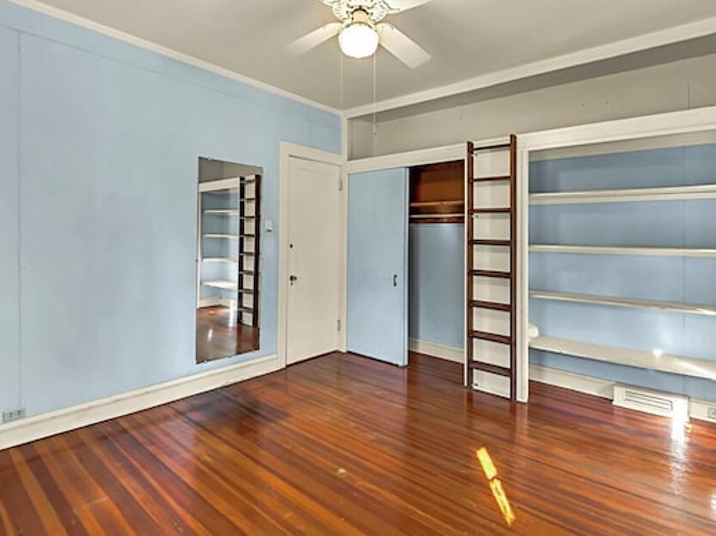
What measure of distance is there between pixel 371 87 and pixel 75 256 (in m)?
2.98

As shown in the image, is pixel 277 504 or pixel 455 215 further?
pixel 455 215

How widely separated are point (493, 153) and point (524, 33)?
0.98 meters

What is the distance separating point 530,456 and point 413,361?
2123mm

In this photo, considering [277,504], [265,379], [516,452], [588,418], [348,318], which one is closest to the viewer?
[277,504]

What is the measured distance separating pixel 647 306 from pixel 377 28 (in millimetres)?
2839

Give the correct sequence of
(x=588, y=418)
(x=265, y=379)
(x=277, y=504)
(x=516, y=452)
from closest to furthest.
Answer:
(x=277, y=504) → (x=516, y=452) → (x=588, y=418) → (x=265, y=379)

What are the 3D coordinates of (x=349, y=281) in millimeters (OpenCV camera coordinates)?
(-95, 160, 5129)

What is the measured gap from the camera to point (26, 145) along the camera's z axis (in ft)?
9.38

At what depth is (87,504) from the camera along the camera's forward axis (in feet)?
7.44

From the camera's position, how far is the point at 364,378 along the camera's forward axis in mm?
4305

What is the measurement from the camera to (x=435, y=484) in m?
2.49

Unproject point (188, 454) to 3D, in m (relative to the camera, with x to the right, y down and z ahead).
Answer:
(-1.07, 1.18, 2.80)

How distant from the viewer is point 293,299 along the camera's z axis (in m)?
4.71

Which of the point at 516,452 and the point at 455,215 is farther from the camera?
the point at 455,215

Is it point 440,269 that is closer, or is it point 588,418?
point 588,418

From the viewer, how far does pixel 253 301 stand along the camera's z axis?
4307 mm

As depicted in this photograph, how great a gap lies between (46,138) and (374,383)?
3192mm

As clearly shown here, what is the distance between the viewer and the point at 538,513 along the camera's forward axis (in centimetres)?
223

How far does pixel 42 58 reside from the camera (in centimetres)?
291

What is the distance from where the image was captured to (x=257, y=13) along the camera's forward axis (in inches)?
115

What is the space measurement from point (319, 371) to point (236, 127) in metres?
2.48

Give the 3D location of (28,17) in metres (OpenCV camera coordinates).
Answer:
(-2.11, -1.61, 2.85)
